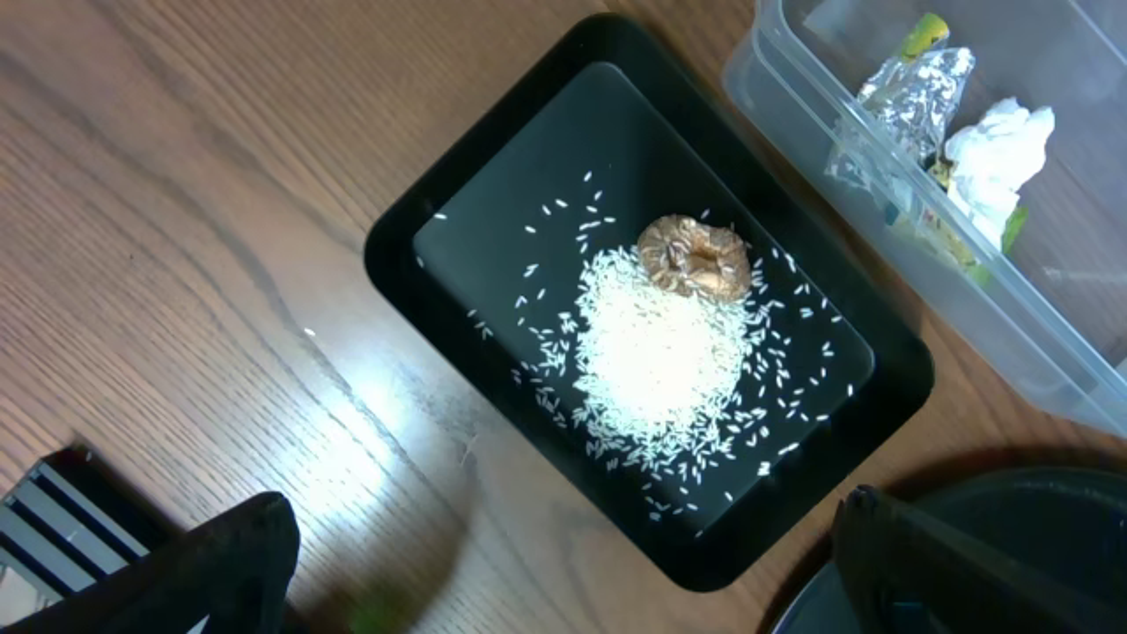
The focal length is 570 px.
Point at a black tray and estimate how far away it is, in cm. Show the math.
Position in the image: (608, 125)
Opposite edges: (477, 125), (832, 487)
Span in pixels = √((832 − 477)² + (487 − 125)²) = 507 px
Real span ≈ 28.0 cm
Distance = focal length × real span ÷ span in pixels = 570 × 28.0 ÷ 507 = 31.5 cm
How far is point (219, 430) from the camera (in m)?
0.334
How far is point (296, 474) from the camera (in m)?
0.339
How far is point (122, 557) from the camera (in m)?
0.319
